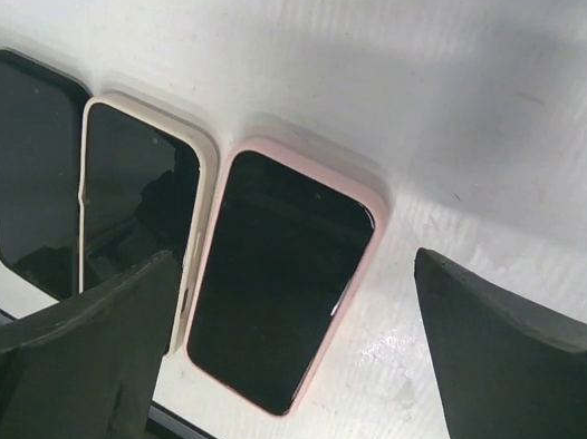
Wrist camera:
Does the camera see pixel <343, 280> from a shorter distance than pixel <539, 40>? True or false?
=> False.
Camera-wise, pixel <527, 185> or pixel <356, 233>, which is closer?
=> Pixel <527, 185>.
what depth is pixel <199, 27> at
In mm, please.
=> Approx. 184 mm.
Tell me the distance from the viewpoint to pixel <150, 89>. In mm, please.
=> Approx. 208 mm.
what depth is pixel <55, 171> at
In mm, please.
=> Approx. 243 mm.
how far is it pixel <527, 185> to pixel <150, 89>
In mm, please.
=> Approx. 170 mm.
